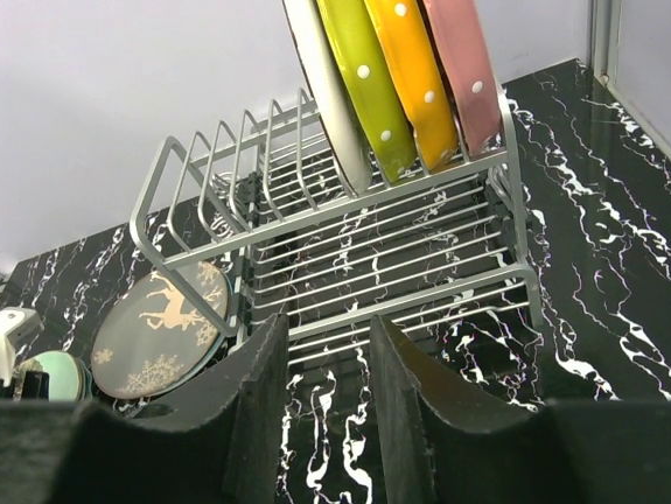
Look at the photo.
How distant is point <357, 18> from point <348, 43> in centimeters?
1.4

How distant is point <427, 503> from point <280, 461> in centimeters?
43.6

How distant is point <98, 263> from point <95, 139> in centimeters?
22.2

Let me know how far beyond point <348, 43> point <95, 139> sits along the viewing direction. (in centimeters)
48.7

Along the camera's depth axis, how much farther is point <98, 263> than point <427, 503> in centimeters?
76.1

Let me know whether point <357, 18> is farther from the camera than 10 centimeters.
yes

Determine whether point <280, 461> is positioned farther from the camera than point <397, 104>.
yes

